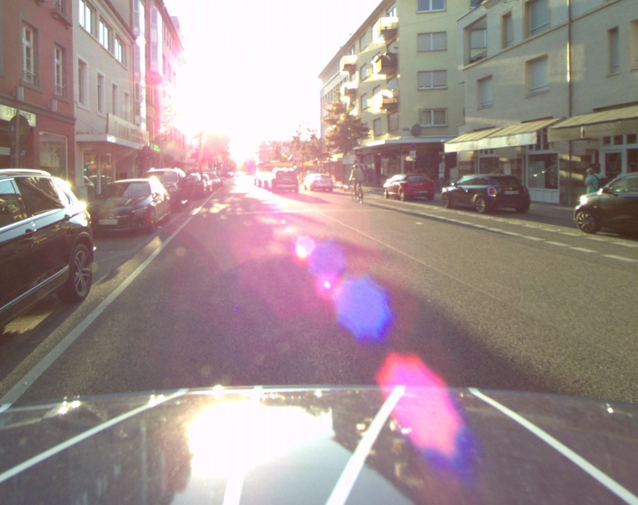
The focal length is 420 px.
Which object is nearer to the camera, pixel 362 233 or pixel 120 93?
pixel 362 233

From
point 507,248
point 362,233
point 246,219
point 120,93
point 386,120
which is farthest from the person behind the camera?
point 386,120

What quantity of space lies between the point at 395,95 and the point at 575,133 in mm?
20062

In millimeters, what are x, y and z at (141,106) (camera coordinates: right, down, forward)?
(-11364, -9194, 24394)

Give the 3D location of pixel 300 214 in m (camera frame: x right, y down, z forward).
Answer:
(-0.72, -1.37, 14.99)

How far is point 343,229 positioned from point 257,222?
3028 mm

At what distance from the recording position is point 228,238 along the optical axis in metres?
10.4

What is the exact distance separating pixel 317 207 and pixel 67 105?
34.9 feet

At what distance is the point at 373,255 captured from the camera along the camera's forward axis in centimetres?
827

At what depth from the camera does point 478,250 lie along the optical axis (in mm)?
9122

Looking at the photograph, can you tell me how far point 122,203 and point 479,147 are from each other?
17863 millimetres

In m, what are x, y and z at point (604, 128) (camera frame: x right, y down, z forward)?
(9.24, -4.17, 14.80)

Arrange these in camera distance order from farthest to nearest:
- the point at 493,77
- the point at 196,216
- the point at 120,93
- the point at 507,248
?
the point at 493,77, the point at 120,93, the point at 196,216, the point at 507,248

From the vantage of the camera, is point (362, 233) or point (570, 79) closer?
point (362, 233)

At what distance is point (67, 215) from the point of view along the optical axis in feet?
16.5

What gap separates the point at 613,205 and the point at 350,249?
6452 mm

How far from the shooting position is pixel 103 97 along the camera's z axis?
1847 centimetres

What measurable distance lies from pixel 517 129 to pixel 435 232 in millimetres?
13020

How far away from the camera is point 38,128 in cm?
1211

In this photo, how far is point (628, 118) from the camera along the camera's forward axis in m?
15.8

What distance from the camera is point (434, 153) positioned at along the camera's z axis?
34.5m

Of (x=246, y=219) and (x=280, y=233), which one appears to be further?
(x=246, y=219)

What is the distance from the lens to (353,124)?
33.9 meters
